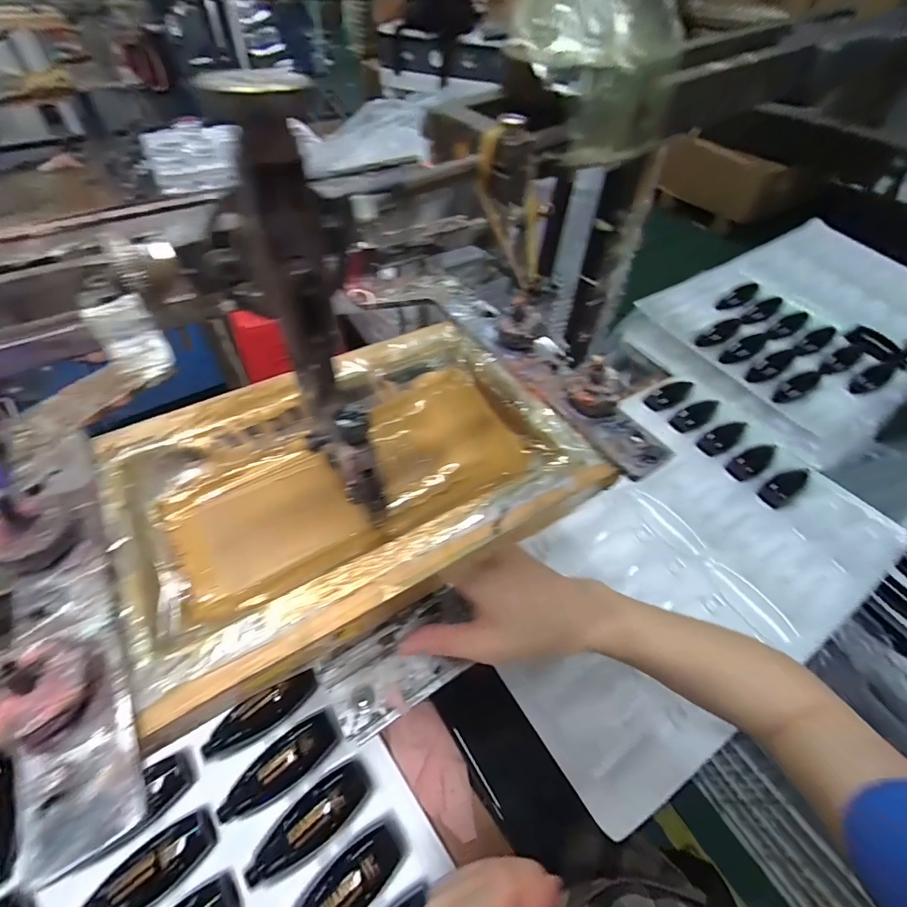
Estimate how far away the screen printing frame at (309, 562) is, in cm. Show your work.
Opposite edges: (139, 734), (617, 472)
Physical span ~ 30.3 cm
Apparent span = sqrt((617 - 139)**2 + (734 - 472)**2) = 545 px
Focal length ~ 430 px
Distance = focal length * physical span / apparent span = 430 * 30.3 / 545 = 23.9 cm
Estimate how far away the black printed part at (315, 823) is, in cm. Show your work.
Opposite edges: (247, 881), (366, 771)
Physical span ~ 13.1 cm
Apparent span = sqrt((366 - 247)**2 + (881 - 771)**2) = 162 px
Distance = focal length * physical span / apparent span = 430 * 13.1 / 162 = 34.8 cm
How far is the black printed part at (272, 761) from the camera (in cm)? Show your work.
Opposite edges: (219, 819), (334, 723)
Physical span ~ 12.8 cm
Apparent span = sqrt((334 - 219)**2 + (819 - 723)**2) = 150 px
Distance = focal length * physical span / apparent span = 430 * 12.8 / 150 = 36.7 cm
